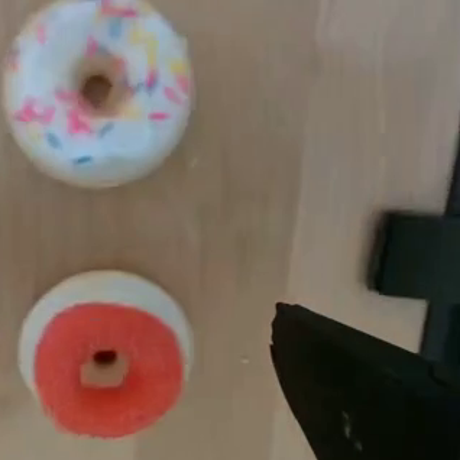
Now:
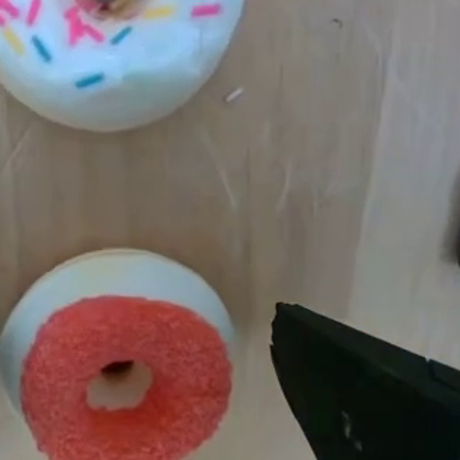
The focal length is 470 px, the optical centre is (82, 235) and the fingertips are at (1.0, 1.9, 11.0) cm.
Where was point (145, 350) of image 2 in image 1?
[123, 343]
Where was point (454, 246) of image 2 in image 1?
[364, 274]
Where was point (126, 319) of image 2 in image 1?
[105, 316]
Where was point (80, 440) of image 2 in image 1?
[76, 408]
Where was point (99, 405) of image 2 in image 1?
[90, 383]
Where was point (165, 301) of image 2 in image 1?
[132, 304]
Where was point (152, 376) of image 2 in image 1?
[128, 363]
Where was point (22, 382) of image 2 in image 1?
[34, 365]
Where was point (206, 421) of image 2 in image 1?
[167, 396]
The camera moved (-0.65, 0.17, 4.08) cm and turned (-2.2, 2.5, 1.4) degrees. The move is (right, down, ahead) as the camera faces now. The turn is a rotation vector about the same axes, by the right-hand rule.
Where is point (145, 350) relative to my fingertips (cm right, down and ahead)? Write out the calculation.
In image 1: (123, 343)
Lens distortion: small
Corrected for the turn = (123, 343) rotated by (2.2, -2.5, -1.4) degrees = (105, 323)
Parallax in x = 105 − 145 = -40 px
Pixels from centre = 105 − 82 = 23 px
Depth = (focal length × move right − pixels from centre × move ahead) ÷ parallax = (470 × (-0.65) − 23 × 4.08) ÷ (-40) = (-305.5 − 93.84) ÷ (-40) = -399.34 ÷ (-40) = 10.0 cm
Right of the camera = (x − centre x) × depth ÷ focal length = (145 − 82) × 10.0 ÷ 470 = 1.3 cm
Down from the camera = (y − centre y) × depth ÷ focal length = (350 − 235) × 10.0 ÷ 470 = 2.4 cm
Offset = (right, down, depth) − fingertips = (1.3, 2.4, 10.0) − (1.0, 1.9, 11.0) = (0.3, 0.5, -1.0) cm
Would the fingertips close on that exact spot? yes
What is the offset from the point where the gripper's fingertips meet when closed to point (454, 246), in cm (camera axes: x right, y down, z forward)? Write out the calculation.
In image 1: (364, 274)
Lens distortion: small
Corrected for the turn = (364, 274) rotated by (2.2, -2.5, -1.4) degrees = (337, 249)
Parallax in x = 337 − 454 = -117 px
Pixels from centre = 337 − 82 = 255 px
Depth = (focal length × move right − pixels from centre × move ahead) ÷ parallax = (470 × (-0.65) − 255 × 4.08) ÷ (-117) = (-305.5 − 1040.4) ÷ (-117) = -1345.9 ÷ (-117) = 11.5 cm
Right of the camera ≈ 9.3 cm
Down from the camera ≈ 0.3 cm
Offset = (right, down, depth) − fingertips = (9.3, 0.3, 11.5) − (1.0, 1.9, 11.0) = (8.3, -1.6, 0.5) cm
Would the fingertips close on that exact spot? no
